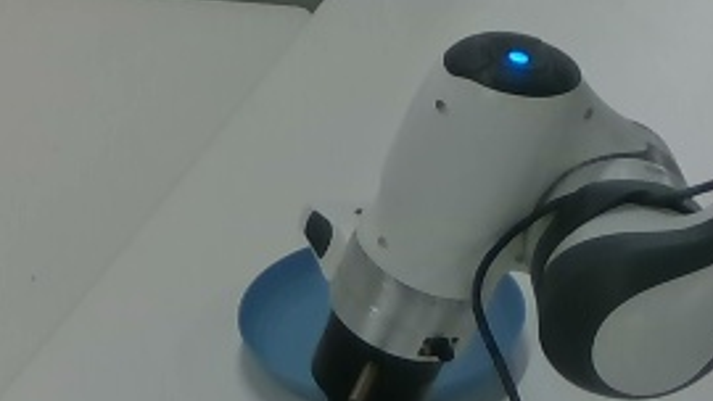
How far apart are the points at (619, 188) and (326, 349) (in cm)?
20.1
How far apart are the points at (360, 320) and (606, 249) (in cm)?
15.7
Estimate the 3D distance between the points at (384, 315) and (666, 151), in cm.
17.9
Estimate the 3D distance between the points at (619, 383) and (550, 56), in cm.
17.6
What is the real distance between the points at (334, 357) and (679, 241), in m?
0.226
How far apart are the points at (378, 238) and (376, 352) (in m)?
0.088
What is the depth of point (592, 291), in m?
0.801
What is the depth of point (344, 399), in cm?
94.3
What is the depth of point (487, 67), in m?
0.825
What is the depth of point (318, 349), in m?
0.957
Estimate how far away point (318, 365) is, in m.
0.952
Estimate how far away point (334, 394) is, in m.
0.945
